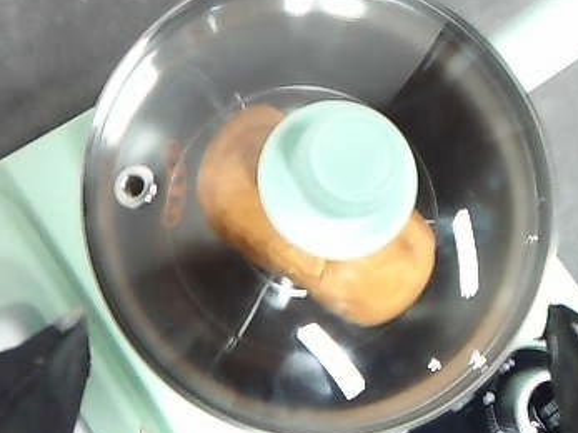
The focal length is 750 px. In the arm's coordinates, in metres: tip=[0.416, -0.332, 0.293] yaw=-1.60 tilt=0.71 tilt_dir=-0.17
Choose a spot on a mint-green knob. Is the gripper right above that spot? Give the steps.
Mint-green knob: at (337, 174)
Going straight down, the gripper lands at: (258, 392)
Offset right in the picture ≈ 0.013 m
Offset up in the picture ≈ 0.051 m
Picture right, in the arm's axes = (cos(yaw), sin(yaw)) = (cos(-1.60), sin(-1.60)) = (-0.029, -1.000)
Picture up, in the arm's axes = (-sin(yaw), cos(yaw)) = (1.000, -0.029)
Move = offset right * picture right + offset up * picture up = 0.013 * (-0.029, -1.000) + 0.051 * (1.000, -0.029) = (0.051, -0.014) m
New position = tip + move = (0.416, -0.332) + (0.051, -0.014) = (0.467, -0.346) m
Length of the move = sqrt(0.051^2 + (-0.014)^2) = 0.053 m
Lined up (within 0.02 m)? 0.053 >= 0.02, so no
